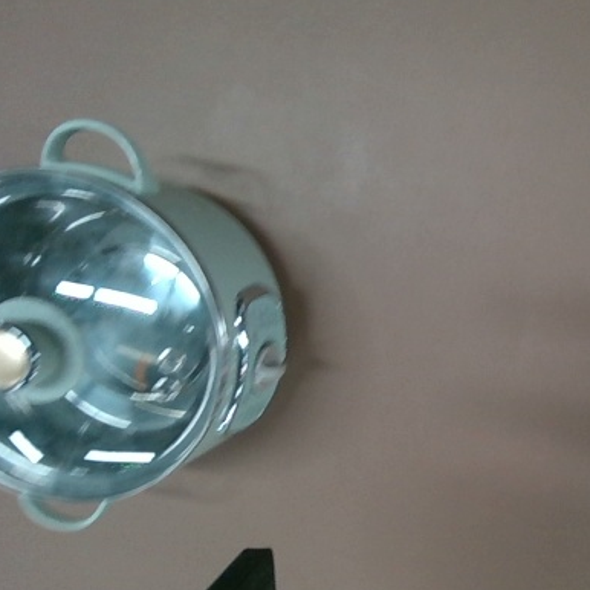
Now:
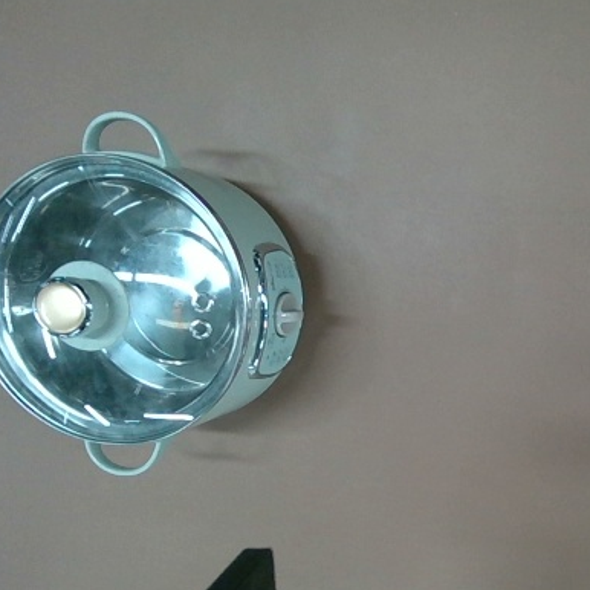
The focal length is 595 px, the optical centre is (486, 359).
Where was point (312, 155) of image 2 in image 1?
[312, 178]
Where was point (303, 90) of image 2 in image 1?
[309, 104]
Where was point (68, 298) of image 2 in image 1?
[8, 345]
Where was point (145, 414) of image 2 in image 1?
[93, 463]
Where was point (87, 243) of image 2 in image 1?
[36, 260]
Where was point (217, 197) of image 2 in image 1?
[199, 231]
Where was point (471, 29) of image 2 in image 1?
[508, 64]
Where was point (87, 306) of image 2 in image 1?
[32, 355]
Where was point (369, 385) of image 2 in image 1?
[348, 436]
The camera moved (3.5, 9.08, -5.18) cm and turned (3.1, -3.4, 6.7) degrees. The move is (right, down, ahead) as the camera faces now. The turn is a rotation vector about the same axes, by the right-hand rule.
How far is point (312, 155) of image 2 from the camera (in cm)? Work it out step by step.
Match in image 1: (312, 178)
Lens distortion: small
Corrected for the turn = (312, 178) rotated by (-3.1, 3.4, -6.7) degrees = (334, 234)
Disparity in y = 234 − 155 = 79 px
Pixels from centre = 234 − 359 = -125 px
Depth = (focal length × move down − pixels from centre × move ahead) ÷ disparity = (595 × 9.08 − (-125) × (-5.18)) ÷ 79 = (5402.6 − 647.5) ÷ 79 = 4755.1 ÷ 79 = 60.2 cm
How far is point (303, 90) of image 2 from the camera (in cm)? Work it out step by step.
Match in image 1: (309, 104)
Lens distortion: small
Corrected for the turn = (309, 104) rotated by (-3.1, 3.4, -6.7) degrees = (324, 164)
Disparity in y = 164 − 90 = 74 px
Pixels from centre = 164 − 359 = -195 px
Depth = (focal length × move down − pixels from centre × move ahead) ÷ disparity = (595 × 9.08 − (-195) × (-5.18)) ÷ 74 = (5402.6 − 1010.1) ÷ 74 = 4392.5 ÷ 74 = 59.4 cm
